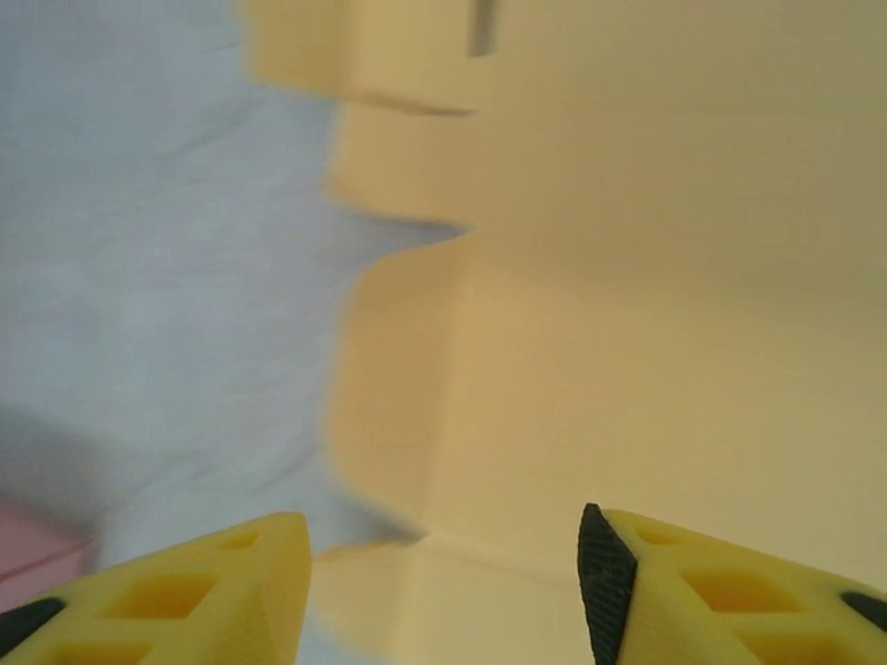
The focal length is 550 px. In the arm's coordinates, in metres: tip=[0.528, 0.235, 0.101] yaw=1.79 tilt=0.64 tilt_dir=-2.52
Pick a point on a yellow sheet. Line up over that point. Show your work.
Yellow sheet: pixel (624, 277)
Going straight down, the gripper lands at: (518, 477)
Offset right in the image ≈ 0.034 m
Offset up in the image ≈ 0.060 m
Image right, in the arm's axes = (cos(yaw), sin(yaw)) = (cos(1.79), sin(1.79)) = (-0.217, 0.976)
Image up, in the arm's axes = (-sin(yaw), cos(yaw)) = (-0.976, -0.217)
Move = offset right × image right + offset up × image up = 0.034 × (-0.217, 0.976) + 0.060 × (-0.976, -0.217) = (-0.066, 0.020) m
Goal = tip + move = (0.528, 0.235) + (-0.066, 0.020) = (0.462, 0.255) m
Distance to move = √((-0.066)² + 0.020²) = 0.069 m
Lined up to begin with (within 0.02 m)? 0.069 ≥ 0.02, so no
